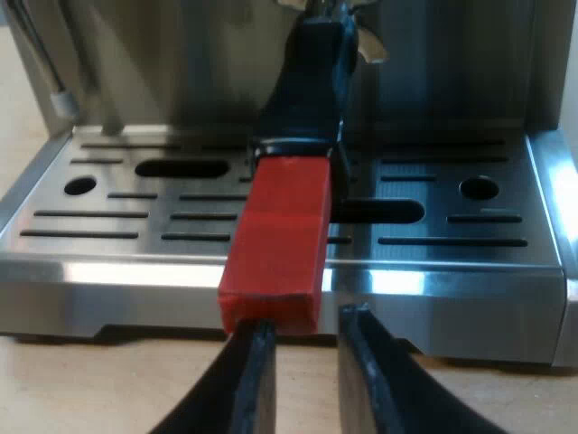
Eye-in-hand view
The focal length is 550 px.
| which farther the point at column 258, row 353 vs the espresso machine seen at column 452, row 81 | The espresso machine seen at column 452, row 81 |
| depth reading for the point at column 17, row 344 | 31.3 centimeters |
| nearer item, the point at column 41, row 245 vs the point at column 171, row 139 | The point at column 41, row 245 |
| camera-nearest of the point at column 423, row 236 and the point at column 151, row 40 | The point at column 423, row 236 |
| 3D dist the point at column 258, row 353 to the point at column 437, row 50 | 24.9 centimeters |
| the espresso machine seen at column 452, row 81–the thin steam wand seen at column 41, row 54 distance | 23.1 centimeters |
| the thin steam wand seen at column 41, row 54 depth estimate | 31.4 centimeters |
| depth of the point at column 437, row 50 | 30.0 centimeters |
